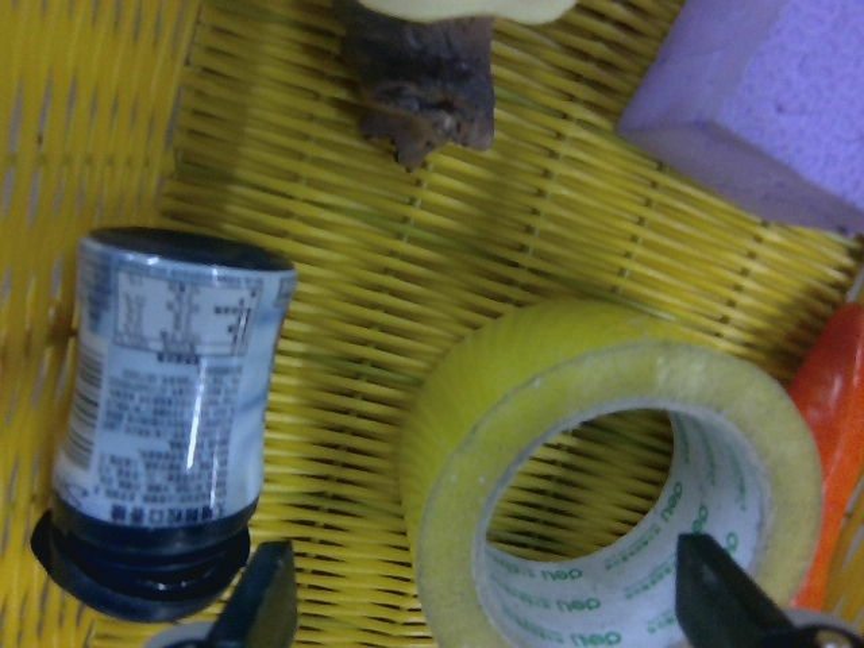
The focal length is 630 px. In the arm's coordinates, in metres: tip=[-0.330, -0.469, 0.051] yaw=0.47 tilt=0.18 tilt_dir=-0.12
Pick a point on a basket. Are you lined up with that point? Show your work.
Basket: at (205, 115)
Going straight down, the gripper lands at: (480, 550)
Error right in the image ~ -0.065 m
Error up in the image ~ 0.112 m
Image right, in the arm's axes = (cos(yaw), sin(yaw)) = (cos(0.47), sin(0.47)) = (0.892, 0.453)
Image up, in the arm's axes = (-sin(yaw), cos(yaw)) = (-0.453, 0.892)
Move = error right * image right + error up * image up = -0.065 * (0.892, 0.453) + 0.112 * (-0.453, 0.892) = (-0.109, 0.070) m
Goal = tip + move = (-0.330, -0.469) + (-0.109, 0.070) = (-0.439, -0.399) m
Distance to move = sqrt((-0.109)**2 + 0.070**2) = 0.130 m
Lined up (within 0.02 m)? 0.130 >= 0.02, so no
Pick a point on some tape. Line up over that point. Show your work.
Tape: at (550, 367)
Going straight down, the gripper lands at: (480, 550)
Error right in the image ~ 0.016 m
Error up in the image ~ 0.048 m
Image right, in the arm's axes = (cos(yaw), sin(yaw)) = (cos(0.47), sin(0.47)) = (0.892, 0.453)
Image up, in the arm's axes = (-sin(yaw), cos(yaw)) = (-0.453, 0.892)
Move = error right * image right + error up * image up = 0.016 * (0.892, 0.453) + 0.048 * (-0.453, 0.892) = (-0.007, 0.050) m
Goal = tip + move = (-0.330, -0.469) + (-0.007, 0.050) = (-0.337, -0.419) m
Distance to move = sqrt((-0.007)**2 + 0.050**2) = 0.050 m
Lined up before moving (within 0.02 m)? 0.050 >= 0.02, so no
